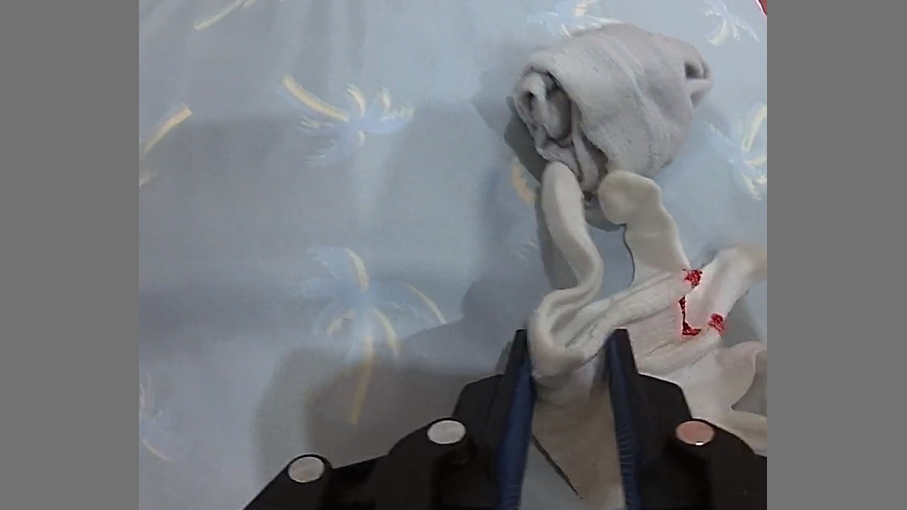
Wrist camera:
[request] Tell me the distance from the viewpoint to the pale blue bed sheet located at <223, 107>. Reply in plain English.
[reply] It's about 6.2 in away.
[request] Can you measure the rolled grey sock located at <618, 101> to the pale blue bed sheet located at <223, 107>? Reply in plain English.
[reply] Close to 5.6 in.
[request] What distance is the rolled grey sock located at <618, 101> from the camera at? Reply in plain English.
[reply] Around 4.9 in.
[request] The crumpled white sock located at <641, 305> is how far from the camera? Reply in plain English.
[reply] Depth: 4.9 in.
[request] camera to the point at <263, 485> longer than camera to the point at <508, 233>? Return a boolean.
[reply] False
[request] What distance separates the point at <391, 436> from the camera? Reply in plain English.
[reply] Around 4.9 in.
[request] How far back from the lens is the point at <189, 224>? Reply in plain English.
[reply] Looks like 5.6 in.
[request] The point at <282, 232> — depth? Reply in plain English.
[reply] The point at <282, 232> sits about 5.6 in away.
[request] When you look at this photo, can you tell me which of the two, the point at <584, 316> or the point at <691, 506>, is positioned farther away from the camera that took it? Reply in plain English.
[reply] the point at <584, 316>
